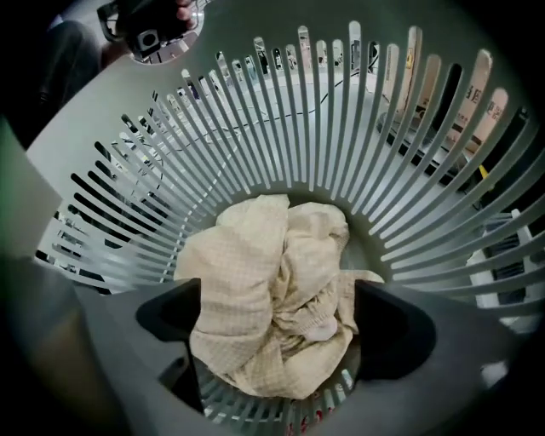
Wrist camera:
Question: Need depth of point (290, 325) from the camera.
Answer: 128 mm

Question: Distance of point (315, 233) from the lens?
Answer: 176 mm

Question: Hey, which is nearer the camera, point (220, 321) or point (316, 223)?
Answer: point (220, 321)

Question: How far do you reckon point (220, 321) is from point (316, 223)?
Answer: 176 mm

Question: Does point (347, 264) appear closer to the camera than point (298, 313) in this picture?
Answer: no

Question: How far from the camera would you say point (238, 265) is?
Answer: 151 mm

